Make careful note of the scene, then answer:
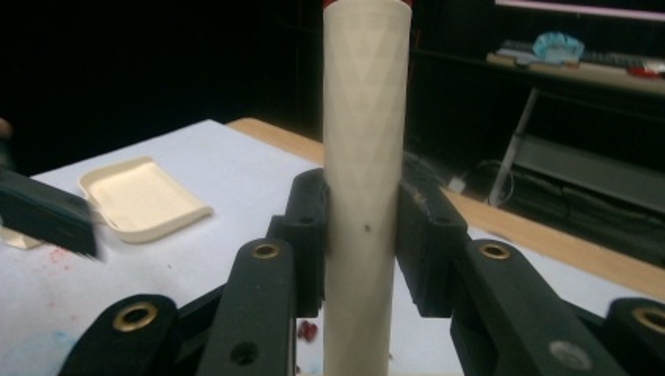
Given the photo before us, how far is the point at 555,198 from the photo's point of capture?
5.780 ft

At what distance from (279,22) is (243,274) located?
1.545 meters

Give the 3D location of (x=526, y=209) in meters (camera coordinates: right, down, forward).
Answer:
(0.954, 0.105, 1.666)

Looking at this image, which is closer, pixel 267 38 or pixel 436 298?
pixel 436 298

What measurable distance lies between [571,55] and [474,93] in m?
0.613

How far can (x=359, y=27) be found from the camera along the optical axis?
82mm

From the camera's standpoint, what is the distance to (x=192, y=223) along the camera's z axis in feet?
1.317

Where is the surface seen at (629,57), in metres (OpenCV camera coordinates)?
(1.094, -0.481, 1.246)

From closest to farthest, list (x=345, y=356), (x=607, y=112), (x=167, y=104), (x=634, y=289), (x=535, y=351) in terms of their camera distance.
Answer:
(x=535, y=351) → (x=345, y=356) → (x=634, y=289) → (x=167, y=104) → (x=607, y=112)

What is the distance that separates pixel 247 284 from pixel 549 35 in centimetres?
132.0

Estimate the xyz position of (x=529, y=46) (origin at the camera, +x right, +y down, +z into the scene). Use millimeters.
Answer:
(726, -522, 1245)

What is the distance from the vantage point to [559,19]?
4.472ft

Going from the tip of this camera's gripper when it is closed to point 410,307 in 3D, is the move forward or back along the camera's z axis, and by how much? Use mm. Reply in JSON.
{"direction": "forward", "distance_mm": 205}

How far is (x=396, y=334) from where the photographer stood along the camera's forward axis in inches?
11.54

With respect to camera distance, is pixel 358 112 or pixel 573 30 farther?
pixel 573 30

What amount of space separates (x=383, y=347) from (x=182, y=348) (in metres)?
0.063

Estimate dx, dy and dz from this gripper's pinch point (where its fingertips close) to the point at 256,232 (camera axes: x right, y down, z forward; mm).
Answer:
(-96, 46, 283)

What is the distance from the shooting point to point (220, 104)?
1.359 m

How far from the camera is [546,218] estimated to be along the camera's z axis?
1.611 m

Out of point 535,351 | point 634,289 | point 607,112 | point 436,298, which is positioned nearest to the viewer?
point 535,351

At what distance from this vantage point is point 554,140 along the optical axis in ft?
4.786

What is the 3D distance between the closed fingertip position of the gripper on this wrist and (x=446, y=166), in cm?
189.4

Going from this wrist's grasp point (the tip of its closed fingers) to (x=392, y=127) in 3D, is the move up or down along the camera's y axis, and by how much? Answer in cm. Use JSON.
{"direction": "up", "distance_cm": 2.2}

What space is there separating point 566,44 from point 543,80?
0.785ft

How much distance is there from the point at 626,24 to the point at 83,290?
1766mm

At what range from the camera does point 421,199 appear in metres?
0.082

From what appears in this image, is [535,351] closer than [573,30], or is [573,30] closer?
[535,351]
